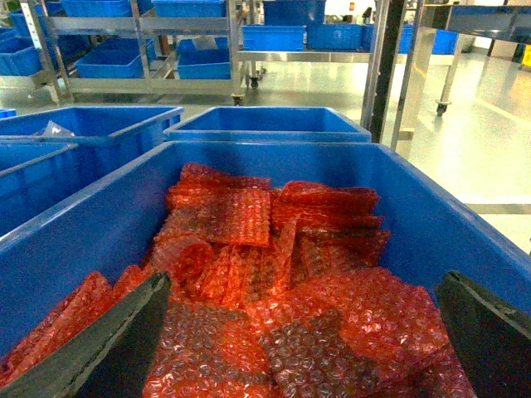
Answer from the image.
Would the big blue bin at (78,244) remain out ahead of the end effector after it moves 100mm forward?
Yes
Tell me the sideways distance I'd have to cover to line up with the big blue bin at (78,244). Use mm. Roughly is fine.
Maybe 177mm left.
